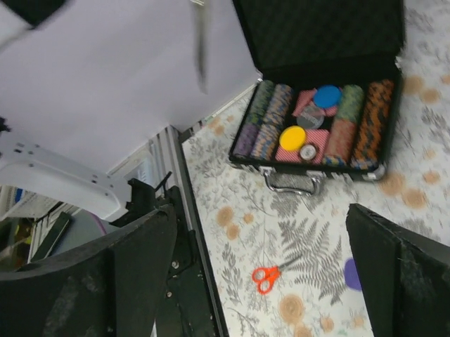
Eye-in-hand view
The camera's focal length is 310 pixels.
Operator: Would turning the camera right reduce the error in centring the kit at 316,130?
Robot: Yes.
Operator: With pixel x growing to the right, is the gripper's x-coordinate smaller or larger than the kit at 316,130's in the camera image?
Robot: Smaller.
